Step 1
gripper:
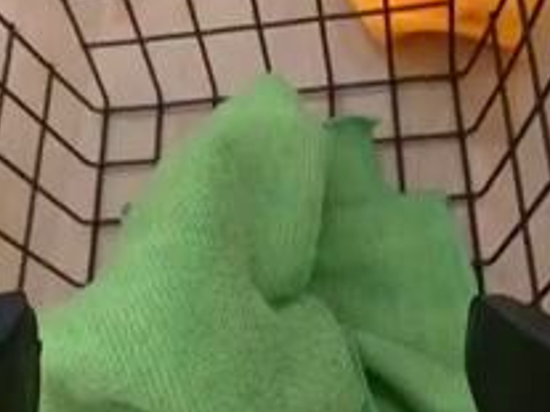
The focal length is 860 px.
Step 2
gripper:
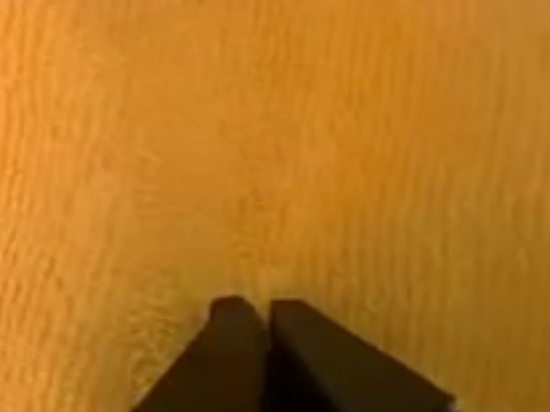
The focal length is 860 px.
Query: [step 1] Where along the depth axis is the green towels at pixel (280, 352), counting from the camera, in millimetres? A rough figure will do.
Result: The green towels at pixel (280, 352) sits 224 mm from the camera.
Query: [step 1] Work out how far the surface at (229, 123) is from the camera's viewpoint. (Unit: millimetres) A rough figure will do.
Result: The camera is separated from the surface at (229, 123) by 265 mm.
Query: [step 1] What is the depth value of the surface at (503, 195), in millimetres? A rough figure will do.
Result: The surface at (503, 195) is at a depth of 339 mm.
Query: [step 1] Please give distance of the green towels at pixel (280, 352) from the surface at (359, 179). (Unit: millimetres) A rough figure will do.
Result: A string stretched from the green towels at pixel (280, 352) to the surface at (359, 179) would measure 128 mm.
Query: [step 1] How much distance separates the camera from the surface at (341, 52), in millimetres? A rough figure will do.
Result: The camera is separated from the surface at (341, 52) by 383 mm.
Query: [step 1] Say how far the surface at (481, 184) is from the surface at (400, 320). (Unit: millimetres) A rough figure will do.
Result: From the surface at (481, 184) to the surface at (400, 320) it is 74 mm.
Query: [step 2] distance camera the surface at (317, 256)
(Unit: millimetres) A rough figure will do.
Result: Looking through the camera, the surface at (317, 256) is about 110 mm away.
